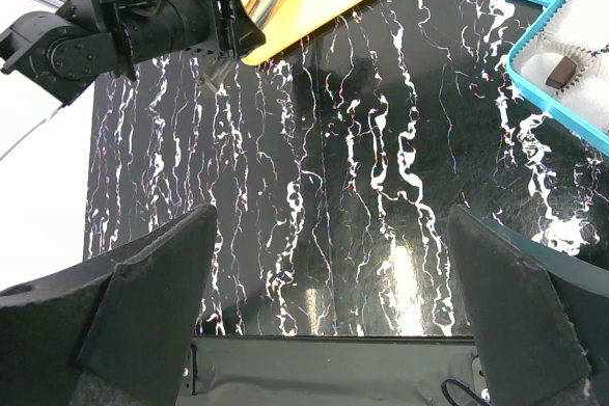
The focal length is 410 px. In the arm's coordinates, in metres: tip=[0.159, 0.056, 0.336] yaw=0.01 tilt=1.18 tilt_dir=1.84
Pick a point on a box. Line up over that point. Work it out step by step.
Box: at (580, 131)
Spot straight below the gripper: (499, 241)
Error right in the picture ≈ 0.086 m
Error up in the picture ≈ 0.099 m
Picture right, in the arm's axes = (cos(yaw), sin(yaw)) = (cos(0.01), sin(0.01)) = (1.000, 0.010)
Picture up, in the arm's axes = (-sin(yaw), cos(yaw)) = (-0.010, 1.000)
Move = error right · picture right + error up · picture up = 0.086 · (1.000, 0.010) + 0.099 · (-0.010, 1.000) = (0.085, 0.100) m
Goal = tip + move = (0.159, 0.056) + (0.085, 0.100) = (0.244, 0.156) m
Length of the move = √(0.085² + 0.100²) = 0.131 m
Lined up already (within 0.02 m)? 0.131 ≥ 0.02, so no
